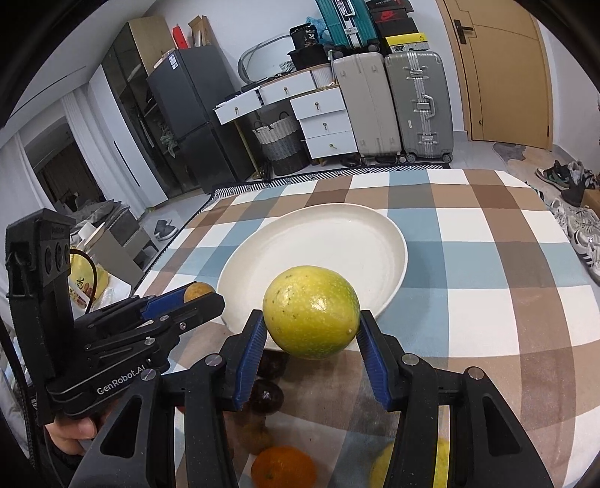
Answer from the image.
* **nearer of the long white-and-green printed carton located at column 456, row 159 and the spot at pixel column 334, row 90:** not found
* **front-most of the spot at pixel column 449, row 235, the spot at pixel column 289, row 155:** the spot at pixel column 449, row 235
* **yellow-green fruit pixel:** column 311, row 311
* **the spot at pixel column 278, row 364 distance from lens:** 19.2 cm
